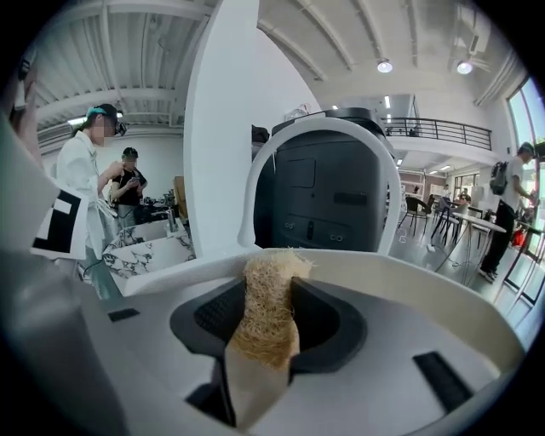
**In three-dimensional space, how far apart are point x=195, y=156 and point x=154, y=201? Use a full sentence.**
distance from point x=195, y=156 to point x=154, y=201 is roughly 1467 mm

**Let me check the distance from the sponge at x=267, y=306 to point x=272, y=318. Use a full sentence.**
In the real scene, the sponge at x=267, y=306 and point x=272, y=318 are separated by 14 mm, point to point.

